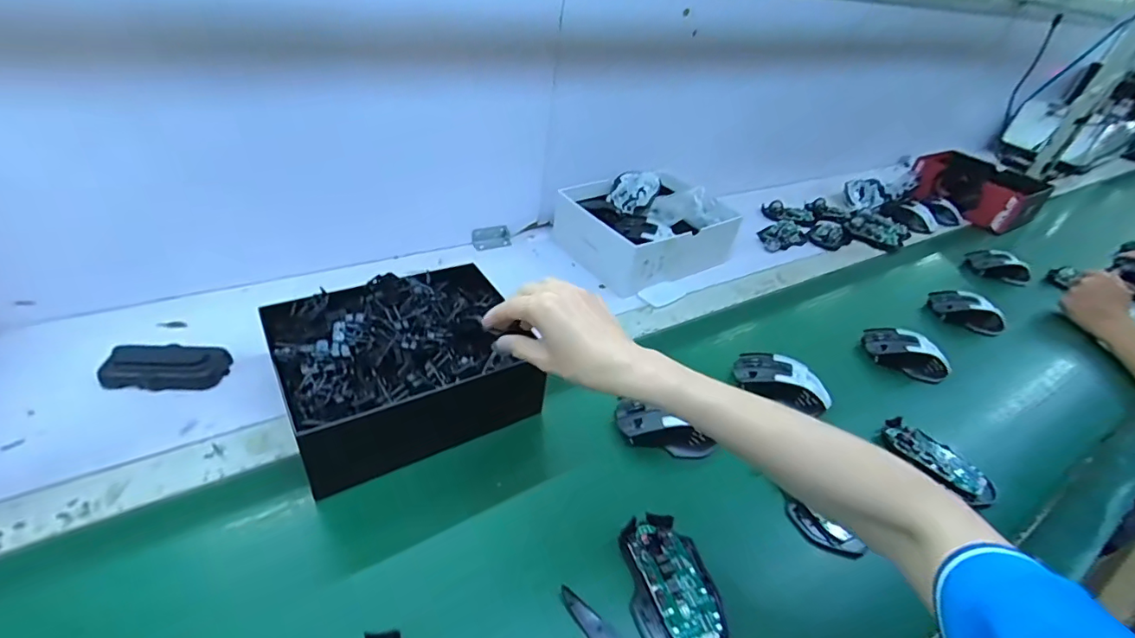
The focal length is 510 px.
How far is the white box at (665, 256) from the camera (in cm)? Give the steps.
Edges: (554, 215), (730, 253)
Actual size ~ 29.4 cm
Size in pixels = sqrt((730 - 554)**2 + (253 - 215)**2) = 180 px
Distance = focal length * actual size / size in pixels = 510 * 29.4 / 180 = 83.3 cm
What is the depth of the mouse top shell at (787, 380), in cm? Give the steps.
Edges: (733, 362), (832, 401)
Actual size ~ 12.7 cm
Size in pixels = sqrt((832 - 733)**2 + (401 - 362)**2) = 106 px
Distance = focal length * actual size / size in pixels = 510 * 12.7 / 106 = 61.1 cm
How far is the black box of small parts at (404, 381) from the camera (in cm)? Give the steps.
Edges: (299, 454), (546, 379)
Actual size ~ 26.3 cm
Size in pixels = sqrt((546 - 299)**2 + (454 - 379)**2) = 258 px
Distance = focal length * actual size / size in pixels = 510 * 26.3 / 258 = 52.0 cm
